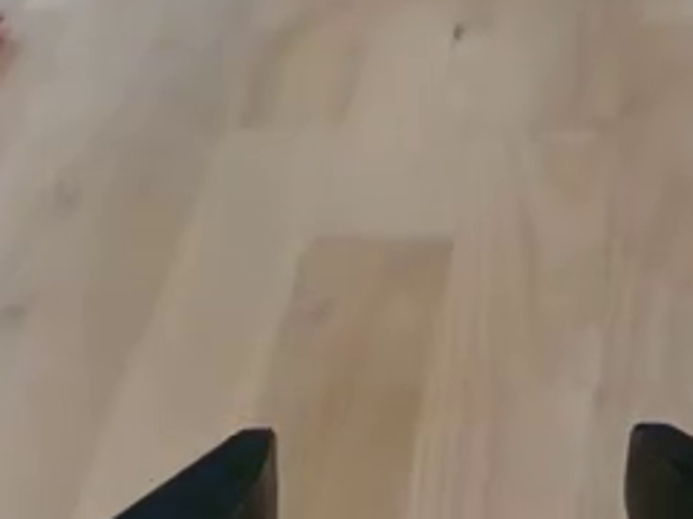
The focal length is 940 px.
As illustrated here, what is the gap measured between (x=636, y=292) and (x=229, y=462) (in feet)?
0.607

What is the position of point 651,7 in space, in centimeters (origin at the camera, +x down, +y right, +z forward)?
(-8.5, 10.3, 32.0)

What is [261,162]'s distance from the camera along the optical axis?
326 millimetres

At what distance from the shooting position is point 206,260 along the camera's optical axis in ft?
1.005

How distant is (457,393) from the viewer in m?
0.251

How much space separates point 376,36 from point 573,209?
11.3 centimetres

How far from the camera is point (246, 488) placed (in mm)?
87

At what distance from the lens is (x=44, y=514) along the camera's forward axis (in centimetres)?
26.4

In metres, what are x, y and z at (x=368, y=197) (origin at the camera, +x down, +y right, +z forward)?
(-0.019, 0.007, 0.303)

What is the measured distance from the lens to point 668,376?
237mm

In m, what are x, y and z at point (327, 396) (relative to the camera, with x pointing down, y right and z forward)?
(0.039, -0.005, 0.262)

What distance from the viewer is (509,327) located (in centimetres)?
25.9

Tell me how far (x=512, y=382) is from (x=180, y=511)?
178 millimetres

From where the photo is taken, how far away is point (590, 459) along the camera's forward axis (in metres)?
0.229

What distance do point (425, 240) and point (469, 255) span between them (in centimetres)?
1.5

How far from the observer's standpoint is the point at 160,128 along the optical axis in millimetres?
352

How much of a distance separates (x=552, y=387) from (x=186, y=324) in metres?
0.116
